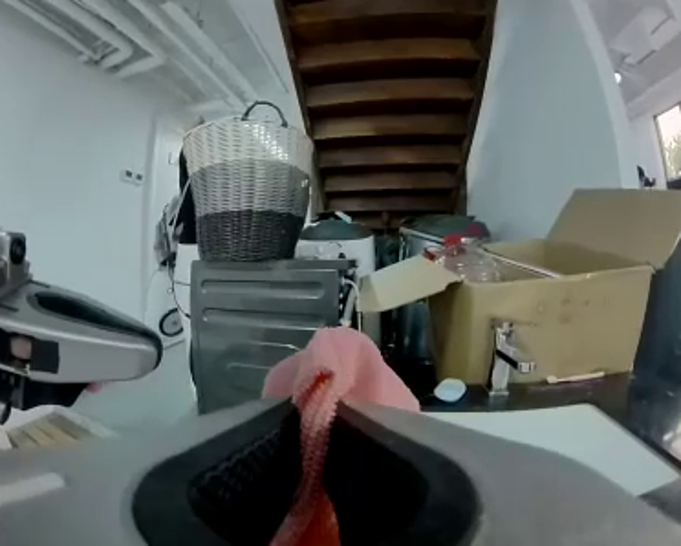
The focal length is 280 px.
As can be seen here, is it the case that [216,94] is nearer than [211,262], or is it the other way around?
[211,262]

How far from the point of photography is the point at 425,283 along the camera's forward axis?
69.5cm

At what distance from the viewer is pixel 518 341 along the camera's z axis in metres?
0.586

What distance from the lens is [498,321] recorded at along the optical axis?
1.923ft

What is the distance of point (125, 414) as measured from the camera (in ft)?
4.060

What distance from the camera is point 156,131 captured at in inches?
78.82

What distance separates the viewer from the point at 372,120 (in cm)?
196.7

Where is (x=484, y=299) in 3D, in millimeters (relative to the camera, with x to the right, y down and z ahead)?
(329, 62, 603)

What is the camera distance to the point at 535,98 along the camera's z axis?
116.8 cm

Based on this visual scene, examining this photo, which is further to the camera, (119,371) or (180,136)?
(180,136)

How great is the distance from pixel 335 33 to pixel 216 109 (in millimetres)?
1597

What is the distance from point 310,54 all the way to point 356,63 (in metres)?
0.310

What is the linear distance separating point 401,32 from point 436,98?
504 millimetres

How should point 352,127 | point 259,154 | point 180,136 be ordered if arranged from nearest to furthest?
point 259,154
point 352,127
point 180,136

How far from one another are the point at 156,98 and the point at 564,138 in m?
3.005

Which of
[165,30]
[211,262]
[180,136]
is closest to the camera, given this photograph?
[211,262]

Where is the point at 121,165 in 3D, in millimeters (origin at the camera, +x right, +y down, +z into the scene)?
(-1687, -827, 1686)

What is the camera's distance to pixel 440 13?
120.9 centimetres

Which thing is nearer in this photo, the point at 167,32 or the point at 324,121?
the point at 167,32

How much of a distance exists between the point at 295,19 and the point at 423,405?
1988mm

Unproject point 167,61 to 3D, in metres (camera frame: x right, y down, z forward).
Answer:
(-1.236, -1.544, 1.476)

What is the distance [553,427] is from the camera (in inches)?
16.85

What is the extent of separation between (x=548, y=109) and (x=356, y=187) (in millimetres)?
1670
